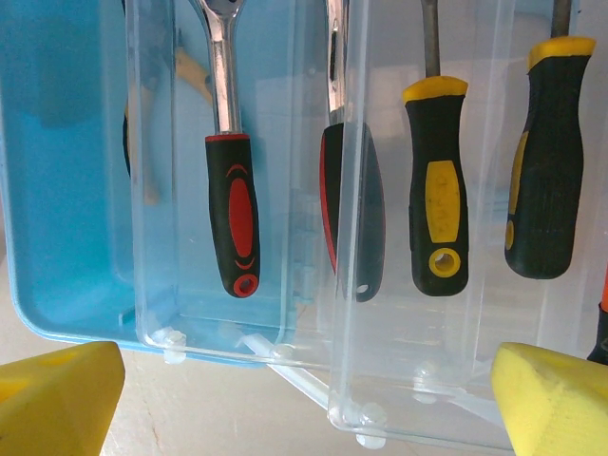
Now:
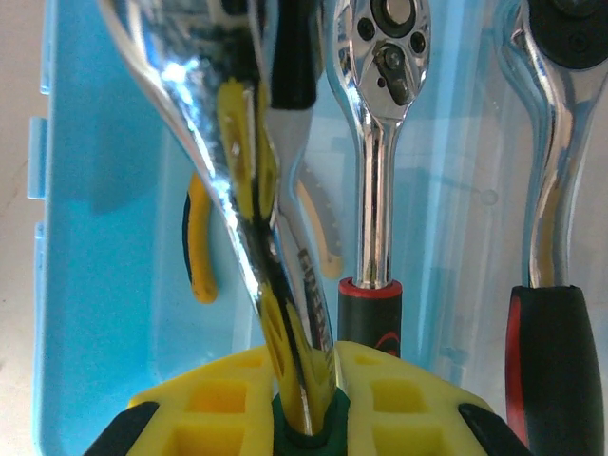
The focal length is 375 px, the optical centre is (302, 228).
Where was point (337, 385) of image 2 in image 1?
moved
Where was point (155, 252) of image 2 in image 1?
[105, 169]
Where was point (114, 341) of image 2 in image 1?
[75, 238]
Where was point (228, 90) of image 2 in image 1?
out of view
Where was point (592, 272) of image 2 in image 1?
hidden
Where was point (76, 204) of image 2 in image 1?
[26, 118]
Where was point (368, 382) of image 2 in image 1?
moved
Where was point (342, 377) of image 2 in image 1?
moved
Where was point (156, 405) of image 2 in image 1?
on the gripper
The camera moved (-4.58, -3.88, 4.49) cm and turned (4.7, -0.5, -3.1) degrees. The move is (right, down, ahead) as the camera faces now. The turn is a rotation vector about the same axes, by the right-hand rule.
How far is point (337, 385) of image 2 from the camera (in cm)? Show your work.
Same point in image 1: it moved, so can't triangulate
Depth ≈ 7.2 cm
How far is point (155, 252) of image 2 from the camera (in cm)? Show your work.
Same point in image 1: (105, 169)
Lens distortion: small
Without the rotation = (105, 169) rotated by (-4.7, 0.5, 3.1) degrees = (114, 190)
Parallax in y = 190 − 252 = -62 px
Pixels from centre = 190 − 228 = -38 px
Depth = (focal length × move down − pixels from centre × move ahead) ÷ parallax = (375 × (-3.88) − (-38) × 4.49) ÷ (-62) = (-1455 − (-170.62)) ÷ (-62) = -1284.38 ÷ (-62) = 20.7 cm
